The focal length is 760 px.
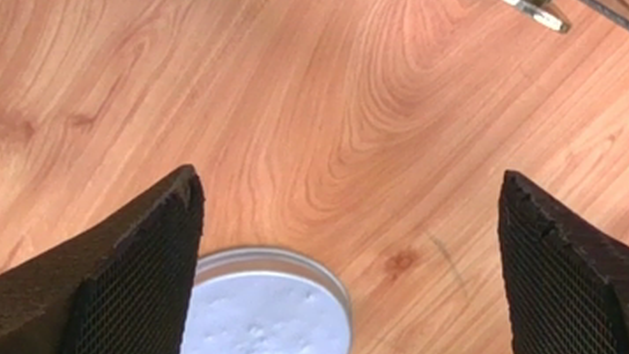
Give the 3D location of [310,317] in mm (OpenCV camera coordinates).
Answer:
(-1, 57, 325)

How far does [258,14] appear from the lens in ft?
0.841

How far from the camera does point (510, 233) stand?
0.437ft

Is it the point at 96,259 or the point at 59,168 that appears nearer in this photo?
the point at 96,259

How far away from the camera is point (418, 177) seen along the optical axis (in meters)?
0.302

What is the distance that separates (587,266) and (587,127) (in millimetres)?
219

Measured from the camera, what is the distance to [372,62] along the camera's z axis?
27.1 cm

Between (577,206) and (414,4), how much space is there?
0.400 feet

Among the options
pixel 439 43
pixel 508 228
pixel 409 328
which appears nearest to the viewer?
pixel 508 228

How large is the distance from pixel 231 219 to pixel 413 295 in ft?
0.295

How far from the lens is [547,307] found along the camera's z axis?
0.108m

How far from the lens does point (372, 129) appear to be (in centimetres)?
28.7

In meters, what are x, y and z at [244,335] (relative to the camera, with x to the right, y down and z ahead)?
(-0.028, 0.064, 0.326)

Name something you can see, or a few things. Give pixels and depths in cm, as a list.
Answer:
- round silver lid (261, 330): 32.5 cm

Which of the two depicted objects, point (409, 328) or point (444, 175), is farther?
point (409, 328)

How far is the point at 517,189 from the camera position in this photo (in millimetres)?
131

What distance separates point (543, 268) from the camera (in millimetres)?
111
